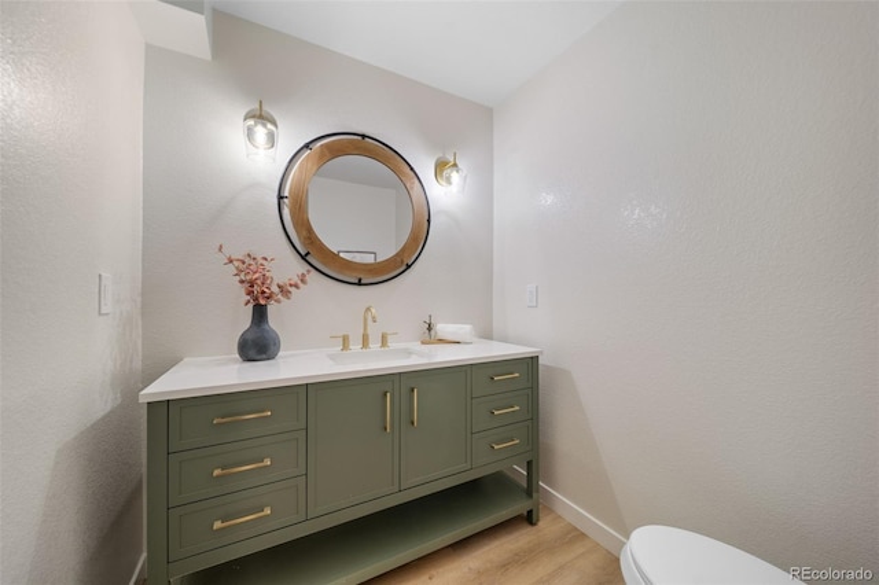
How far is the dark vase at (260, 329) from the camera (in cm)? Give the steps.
Edge pixels: (258, 304), (258, 361)
Real size ≈ 24.3 cm
Size in the image = 361 − 304 = 57 px
Focal length ≈ 330 px
Distance = focal length × real size / size in the image = 330 × 24.3 / 57 = 140.7 cm
